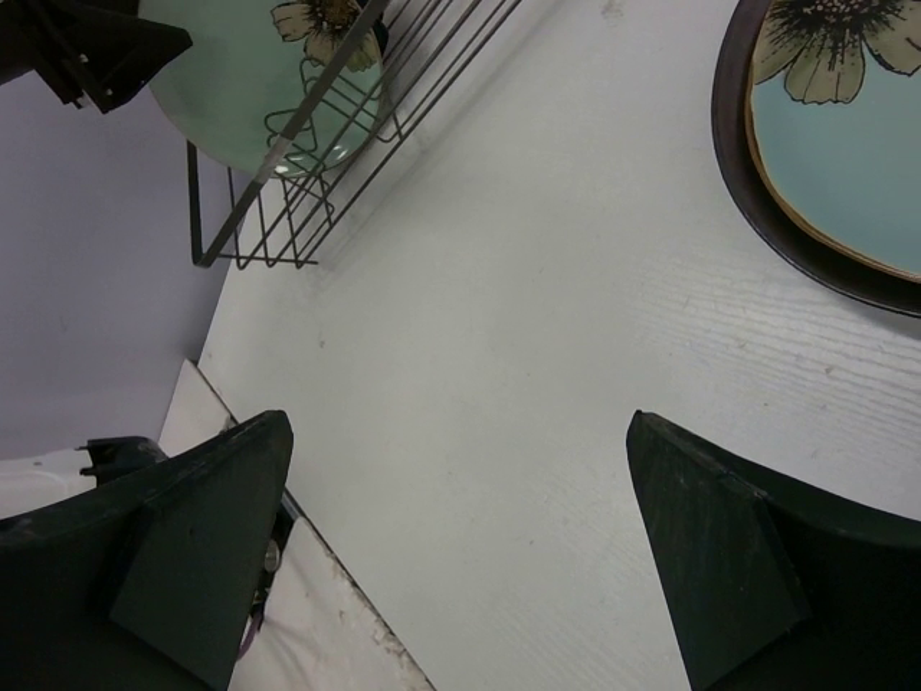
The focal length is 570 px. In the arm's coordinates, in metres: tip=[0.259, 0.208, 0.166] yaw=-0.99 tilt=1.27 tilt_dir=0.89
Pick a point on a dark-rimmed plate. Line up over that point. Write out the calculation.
Dark-rimmed plate: pixel (749, 187)
Going straight down, the gripper lands at: (711, 459)
Error right in the image ≈ 0.044 m
Error up in the image ≈ 0.109 m
Image right, in the arm's axes = (cos(yaw), sin(yaw)) = (cos(-0.99), sin(-0.99)) = (0.549, -0.836)
Image up, in the arm's axes = (-sin(yaw), cos(yaw)) = (0.836, 0.549)
Move = error right × image right + error up × image up = 0.044 × (0.549, -0.836) + 0.109 × (0.836, 0.549) = (0.115, 0.023) m
Goal = tip + move = (0.259, 0.208) + (0.115, 0.023) = (0.374, 0.231) m
Distance to move = √(0.115² + 0.023²) = 0.117 m
Lined up to begin with (within 0.02 m)? 0.117 ≥ 0.02, so no
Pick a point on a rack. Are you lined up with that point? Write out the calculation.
Rack: pixel (374, 115)
Going straight down, the gripper lands at: (711, 459)
Error right in the image ≈ -0.242 m
Error up in the image ≈ 0.313 m
Image right, in the arm's axes = (cos(yaw), sin(yaw)) = (cos(-0.99), sin(-0.99)) = (0.549, -0.836)
Image up, in the arm's axes = (-sin(yaw), cos(yaw)) = (0.836, 0.549)
Move = error right × image right + error up × image up = -0.242 × (0.549, -0.836) + 0.313 × (0.836, 0.549) = (0.129, 0.374) m
Goal = tip + move = (0.259, 0.208) + (0.129, 0.374) = (0.388, 0.582) m
Distance to move = √(0.129² + 0.374²) = 0.396 m
Lined up (within 0.02 m)? 0.396 ≥ 0.02, so no
